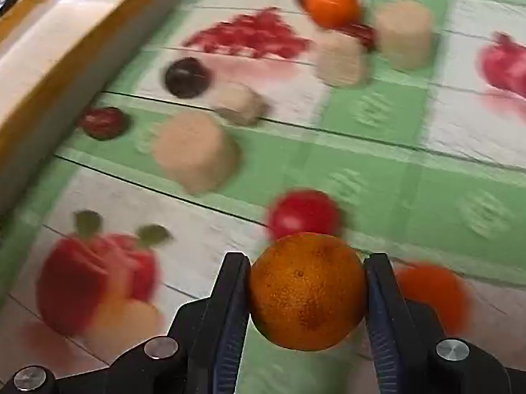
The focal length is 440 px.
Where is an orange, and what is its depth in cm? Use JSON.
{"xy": [306, 282], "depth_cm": 10.1}
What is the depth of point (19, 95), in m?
0.316
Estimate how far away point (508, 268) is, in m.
0.171
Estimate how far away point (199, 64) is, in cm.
26.2
